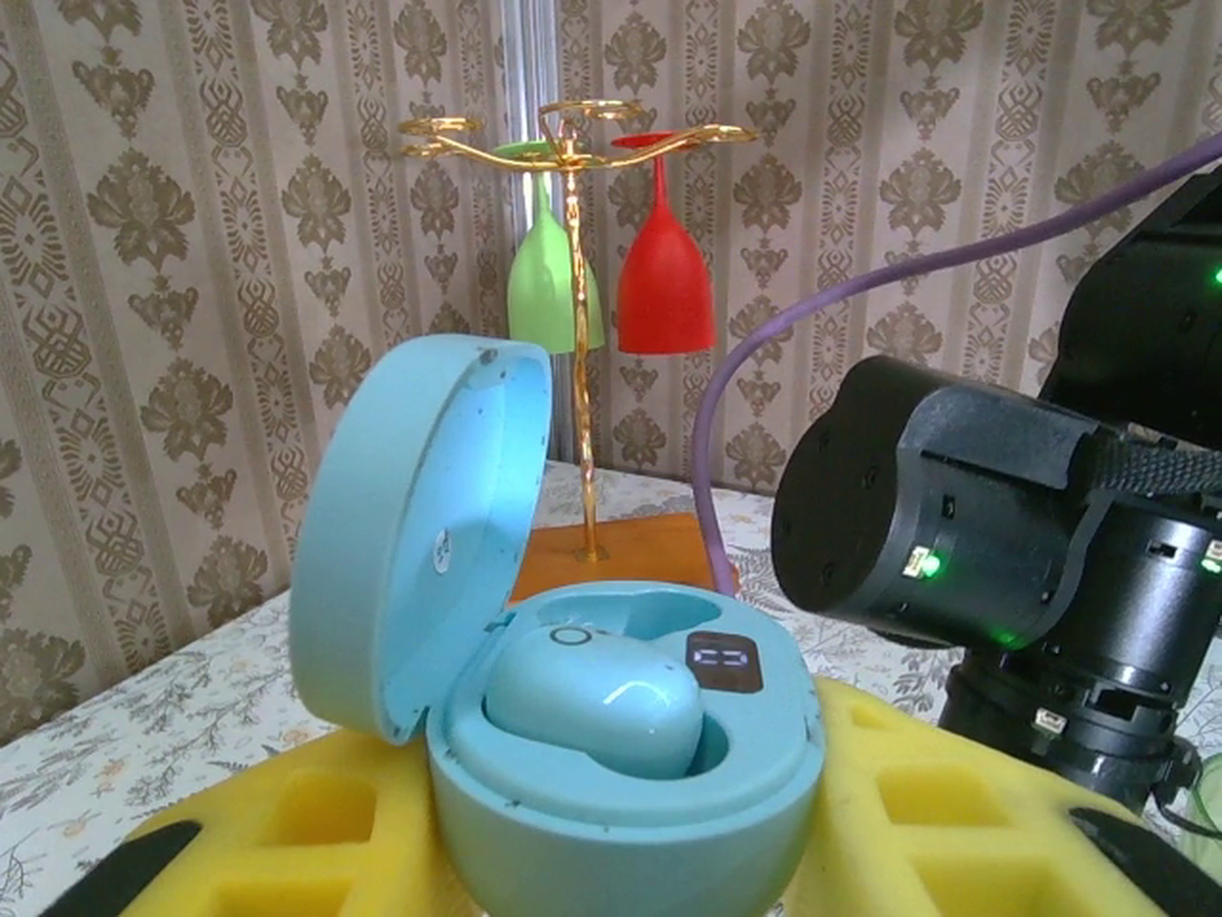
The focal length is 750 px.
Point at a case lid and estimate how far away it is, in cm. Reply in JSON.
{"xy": [424, 535], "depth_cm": 7.6}
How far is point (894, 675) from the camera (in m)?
0.478
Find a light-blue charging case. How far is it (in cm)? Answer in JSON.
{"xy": [631, 784], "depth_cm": 6.1}
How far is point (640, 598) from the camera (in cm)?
10.3
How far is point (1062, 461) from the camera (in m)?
0.181
